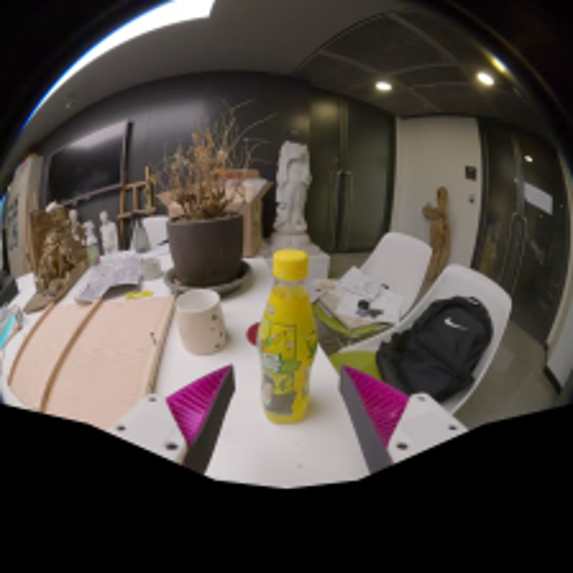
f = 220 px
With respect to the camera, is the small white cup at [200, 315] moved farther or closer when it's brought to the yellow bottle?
closer
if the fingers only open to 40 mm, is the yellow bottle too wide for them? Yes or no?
yes
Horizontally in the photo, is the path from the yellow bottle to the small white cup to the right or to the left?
left
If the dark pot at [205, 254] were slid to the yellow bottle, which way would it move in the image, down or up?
down
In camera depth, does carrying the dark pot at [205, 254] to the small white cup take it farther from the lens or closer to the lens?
closer
